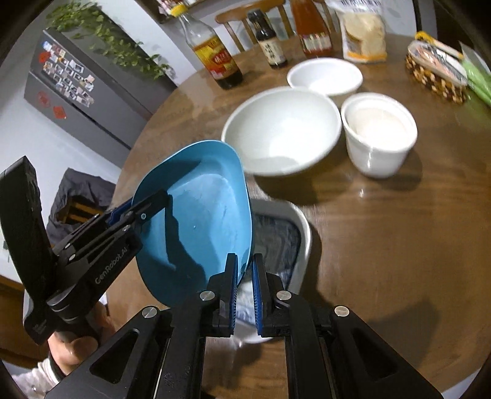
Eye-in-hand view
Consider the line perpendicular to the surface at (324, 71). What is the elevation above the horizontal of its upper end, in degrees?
24

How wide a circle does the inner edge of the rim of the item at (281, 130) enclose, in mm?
128

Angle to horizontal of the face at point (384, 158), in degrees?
82

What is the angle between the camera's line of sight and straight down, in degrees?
36

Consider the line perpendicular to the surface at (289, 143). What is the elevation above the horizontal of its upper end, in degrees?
78

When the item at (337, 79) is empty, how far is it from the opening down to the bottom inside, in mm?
42

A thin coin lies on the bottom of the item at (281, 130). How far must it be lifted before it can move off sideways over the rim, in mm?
50

